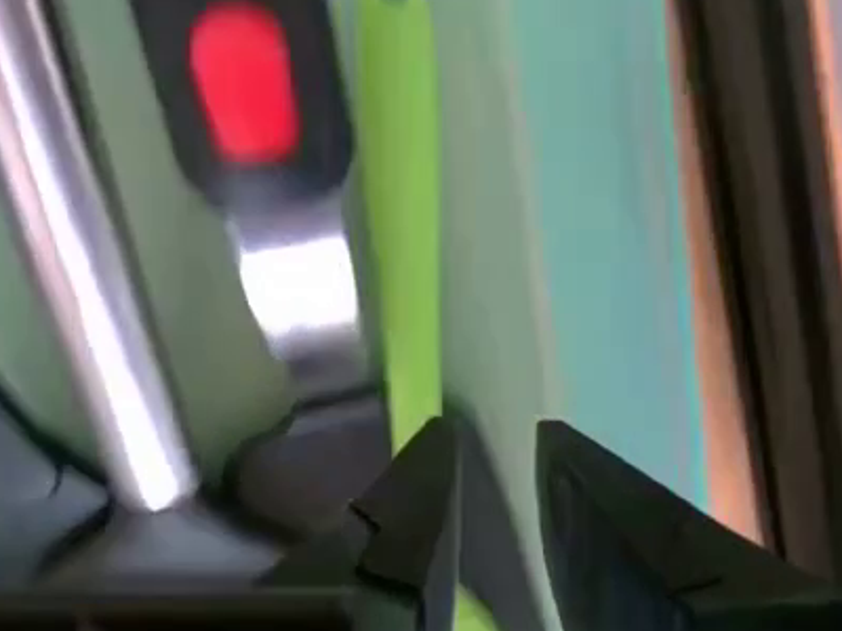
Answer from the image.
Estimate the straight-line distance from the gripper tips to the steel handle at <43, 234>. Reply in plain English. That's about 8.0 centimeters.
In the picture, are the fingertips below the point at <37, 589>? No.
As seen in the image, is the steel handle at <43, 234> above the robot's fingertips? Yes.
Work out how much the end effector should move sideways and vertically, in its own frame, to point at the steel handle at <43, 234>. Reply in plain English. It's 7.2 centimeters to the left and 3.3 centimeters up.
